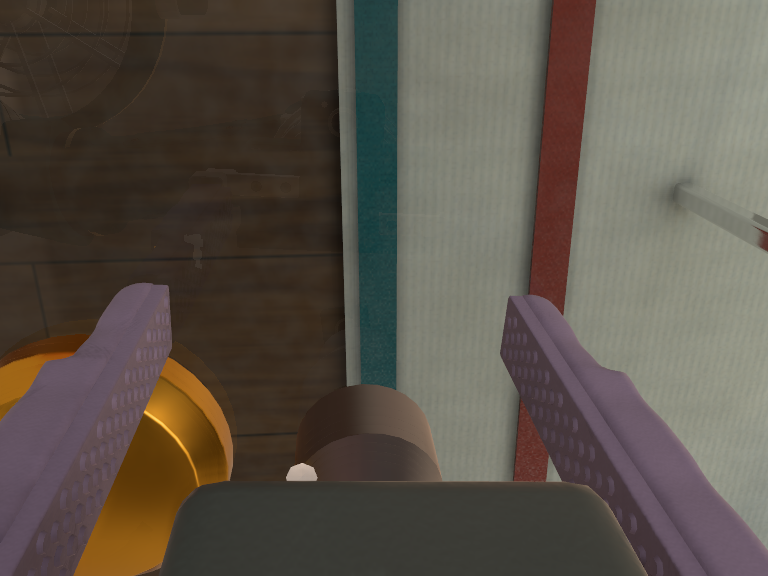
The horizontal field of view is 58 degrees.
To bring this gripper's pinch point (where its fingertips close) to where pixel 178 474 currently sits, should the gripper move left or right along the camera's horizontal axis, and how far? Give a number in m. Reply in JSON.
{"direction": "left", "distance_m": 0.038}

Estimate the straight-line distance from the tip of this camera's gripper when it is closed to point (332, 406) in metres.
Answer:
0.021

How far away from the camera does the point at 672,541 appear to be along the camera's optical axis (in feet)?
0.303

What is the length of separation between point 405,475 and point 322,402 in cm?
3.3

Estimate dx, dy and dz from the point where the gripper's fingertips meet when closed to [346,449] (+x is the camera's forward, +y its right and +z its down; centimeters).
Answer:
(-1.5, 0.2, 2.8)

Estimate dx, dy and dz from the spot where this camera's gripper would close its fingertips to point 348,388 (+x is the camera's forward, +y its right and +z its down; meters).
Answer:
(0.007, 0.001, 0.018)

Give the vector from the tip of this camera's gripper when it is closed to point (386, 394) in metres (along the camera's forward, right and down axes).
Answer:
(0.005, 0.011, 0.019)

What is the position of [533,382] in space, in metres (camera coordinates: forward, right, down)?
(0.148, 0.032, 0.020)

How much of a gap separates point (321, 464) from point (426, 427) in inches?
1.27

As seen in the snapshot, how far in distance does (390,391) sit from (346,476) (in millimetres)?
32

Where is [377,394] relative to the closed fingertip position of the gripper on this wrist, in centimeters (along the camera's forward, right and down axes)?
(0.4, 0.9, 1.9)

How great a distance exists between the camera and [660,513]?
0.097 meters

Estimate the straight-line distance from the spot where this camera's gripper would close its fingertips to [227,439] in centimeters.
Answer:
4.3

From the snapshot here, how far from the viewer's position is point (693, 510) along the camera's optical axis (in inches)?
3.82

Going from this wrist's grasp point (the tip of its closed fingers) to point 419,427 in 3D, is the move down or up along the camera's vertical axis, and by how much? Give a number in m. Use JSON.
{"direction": "down", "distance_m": 0.026}

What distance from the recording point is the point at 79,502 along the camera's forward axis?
0.337 feet

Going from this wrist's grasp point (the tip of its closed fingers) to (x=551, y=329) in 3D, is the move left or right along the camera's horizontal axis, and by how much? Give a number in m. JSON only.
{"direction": "right", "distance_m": 0.047}

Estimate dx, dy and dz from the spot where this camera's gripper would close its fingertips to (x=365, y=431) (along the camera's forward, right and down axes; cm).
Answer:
(-1.2, 0.6, 2.5)
